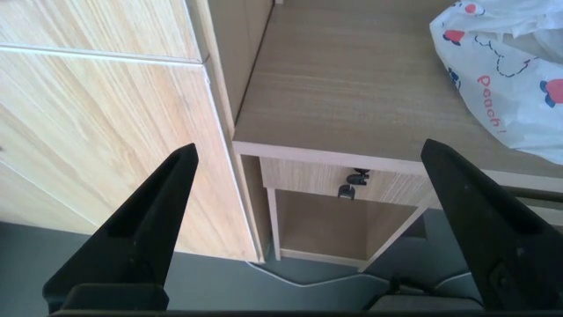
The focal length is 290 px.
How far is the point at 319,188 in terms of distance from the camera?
47.8 centimetres

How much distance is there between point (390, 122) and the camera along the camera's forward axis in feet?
1.29

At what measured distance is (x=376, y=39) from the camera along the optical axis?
49.6cm

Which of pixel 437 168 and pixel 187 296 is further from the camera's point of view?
pixel 187 296

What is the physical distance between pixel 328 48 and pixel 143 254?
0.47m

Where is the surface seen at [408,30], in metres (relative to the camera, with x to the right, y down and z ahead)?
(0.221, -0.245, 0.513)

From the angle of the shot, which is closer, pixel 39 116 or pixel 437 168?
pixel 437 168

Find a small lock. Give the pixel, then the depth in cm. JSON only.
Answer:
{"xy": [353, 180], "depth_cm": 40.9}

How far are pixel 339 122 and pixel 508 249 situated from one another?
32.4cm

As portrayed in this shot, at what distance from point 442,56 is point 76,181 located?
0.67 meters

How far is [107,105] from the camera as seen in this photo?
13.94 inches

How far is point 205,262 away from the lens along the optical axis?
0.98 metres

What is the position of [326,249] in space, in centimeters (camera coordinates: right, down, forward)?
(13.2, 25.2, 89.8)

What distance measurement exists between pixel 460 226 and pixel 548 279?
0.110 feet

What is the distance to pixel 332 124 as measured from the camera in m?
0.39

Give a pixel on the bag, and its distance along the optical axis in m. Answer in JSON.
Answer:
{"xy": [501, 61], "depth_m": 0.339}

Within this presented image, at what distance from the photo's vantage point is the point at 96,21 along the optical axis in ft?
0.85

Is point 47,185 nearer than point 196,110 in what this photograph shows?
No

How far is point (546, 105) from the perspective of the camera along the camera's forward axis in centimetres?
31.5
